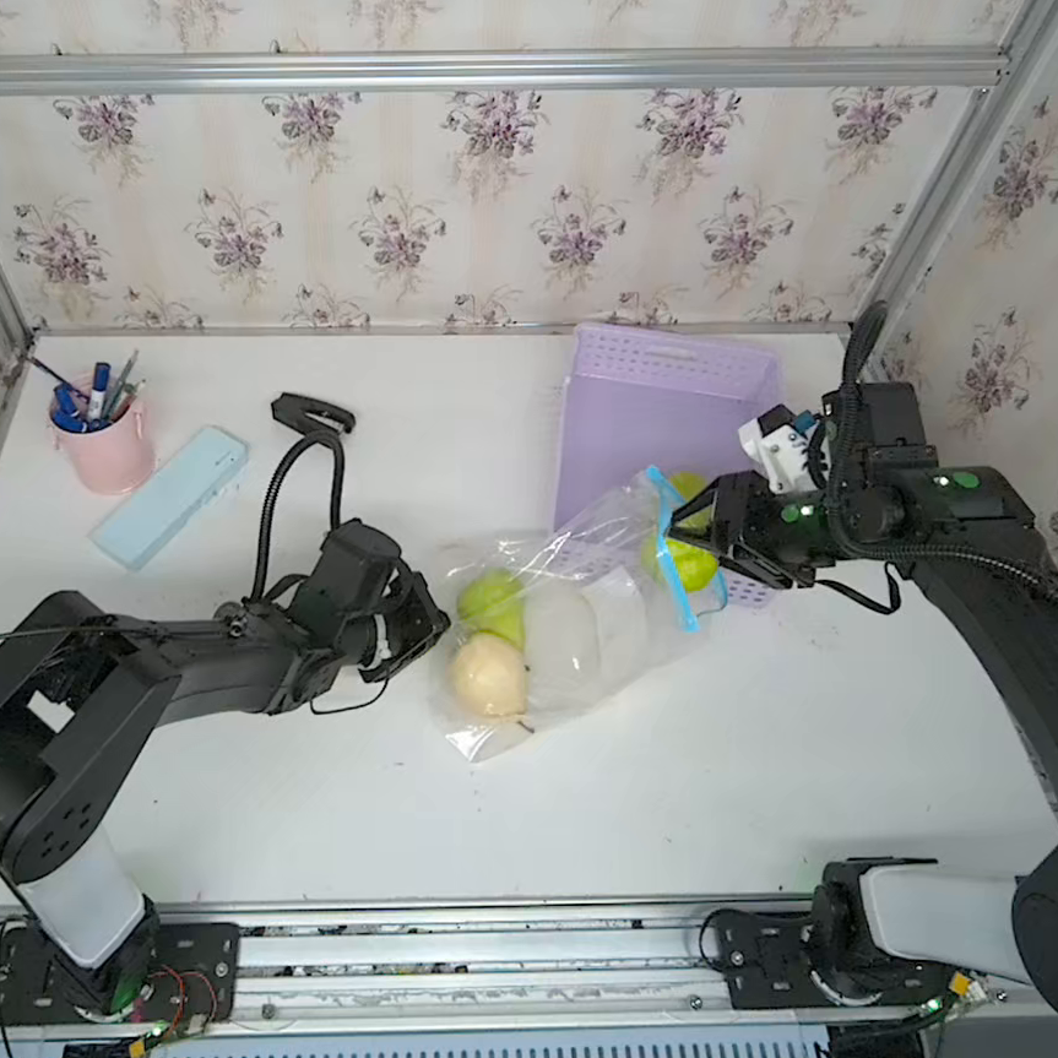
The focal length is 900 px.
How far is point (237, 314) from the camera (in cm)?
123.8
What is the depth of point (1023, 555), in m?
0.531
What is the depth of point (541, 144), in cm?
107.0
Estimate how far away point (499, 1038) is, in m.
0.728
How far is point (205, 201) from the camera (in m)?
1.118
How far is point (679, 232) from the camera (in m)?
1.166
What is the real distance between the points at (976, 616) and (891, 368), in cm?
81.6
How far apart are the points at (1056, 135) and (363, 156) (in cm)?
74.4
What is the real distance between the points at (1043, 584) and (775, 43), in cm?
68.6
